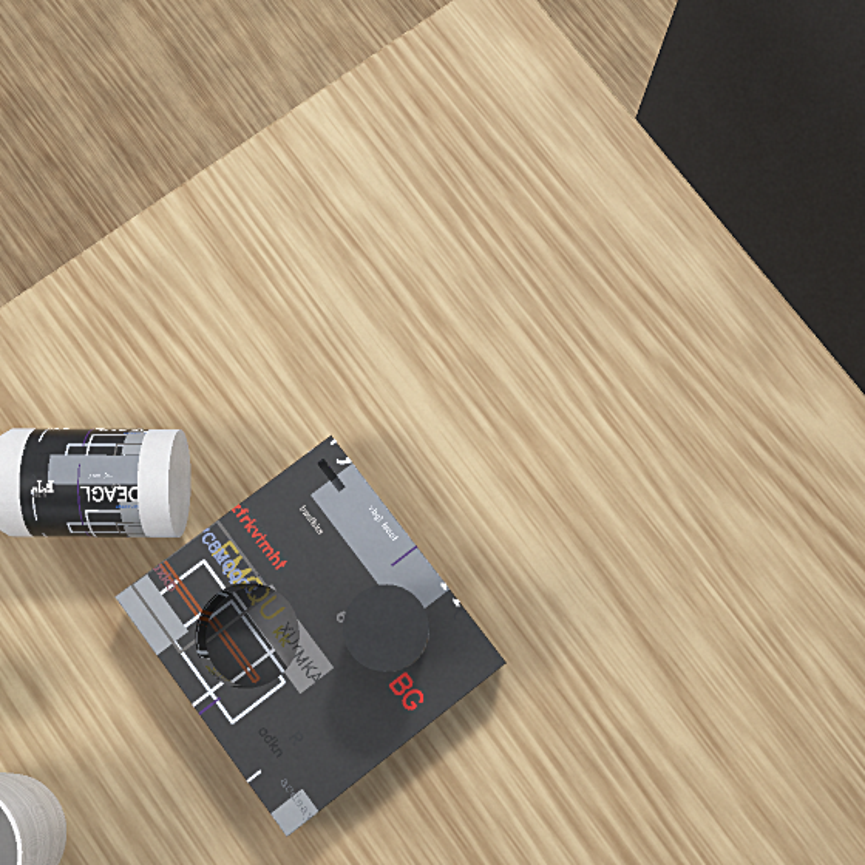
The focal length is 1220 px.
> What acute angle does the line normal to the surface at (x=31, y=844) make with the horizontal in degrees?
1 deg
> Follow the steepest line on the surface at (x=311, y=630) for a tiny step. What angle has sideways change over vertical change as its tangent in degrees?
90 deg
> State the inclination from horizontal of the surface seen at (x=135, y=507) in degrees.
35 deg
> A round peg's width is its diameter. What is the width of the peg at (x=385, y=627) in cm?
4.0 cm
